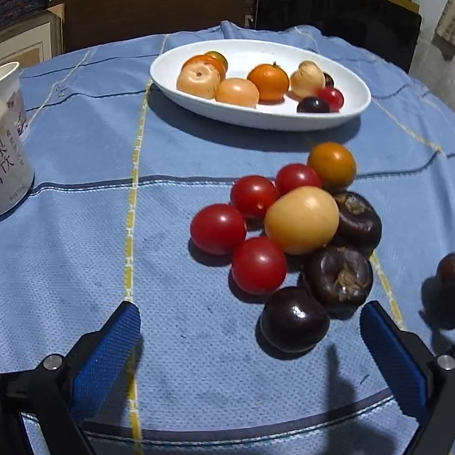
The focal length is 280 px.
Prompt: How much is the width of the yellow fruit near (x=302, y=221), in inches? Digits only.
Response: 1.7

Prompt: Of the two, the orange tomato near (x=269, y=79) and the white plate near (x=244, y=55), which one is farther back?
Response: white plate

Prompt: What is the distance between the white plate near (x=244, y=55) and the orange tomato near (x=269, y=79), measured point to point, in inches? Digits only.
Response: 5.9

